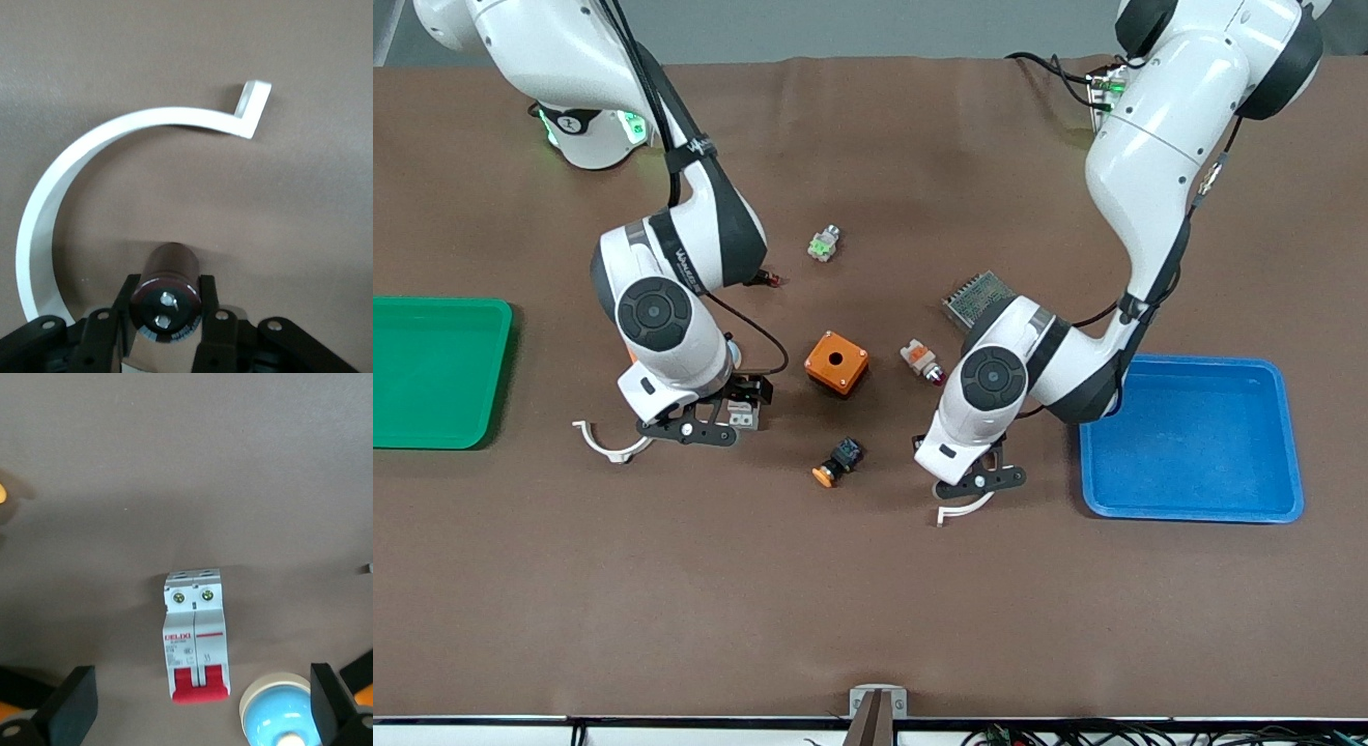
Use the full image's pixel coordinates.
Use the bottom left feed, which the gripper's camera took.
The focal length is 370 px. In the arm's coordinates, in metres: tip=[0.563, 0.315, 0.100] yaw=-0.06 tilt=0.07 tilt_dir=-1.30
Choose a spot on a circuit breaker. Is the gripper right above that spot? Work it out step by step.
Circuit breaker: pixel (196, 631)
Spot straight below the gripper: (205, 631)
Gap right in the picture ≈ -0.005 m
Gap up in the picture ≈ 0.000 m
Picture right, in the arm's axes = (cos(yaw), sin(yaw)) = (cos(-0.06), sin(-0.06)) = (0.998, -0.060)
Picture up, in the arm's axes = (-sin(yaw), cos(yaw)) = (0.060, 0.998)
Move = gap right × picture right + gap up × picture up = -0.005 × (0.998, -0.060) + 0.000 × (0.060, 0.998) = (-0.005, 0.000) m
New position = tip + move = (0.563, 0.315) + (-0.005, 0.000) = (0.558, 0.315) m
Distance to move = √((-0.005)² + 0.000²) = 0.005 m
Lined up (within 0.02 m)? 0.005 < 0.02, so yes
